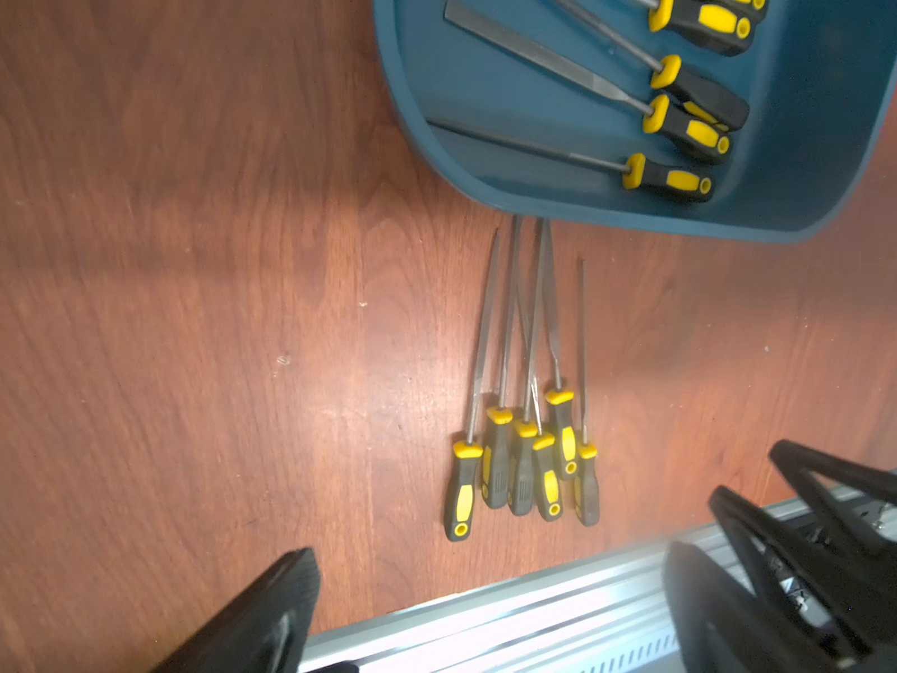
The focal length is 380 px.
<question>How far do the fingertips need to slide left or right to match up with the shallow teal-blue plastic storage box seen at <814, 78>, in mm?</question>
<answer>My estimate is 181 mm to the right.</answer>
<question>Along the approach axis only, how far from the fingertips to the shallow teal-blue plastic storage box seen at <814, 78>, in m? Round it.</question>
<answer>About 0.19 m along the axis.</answer>
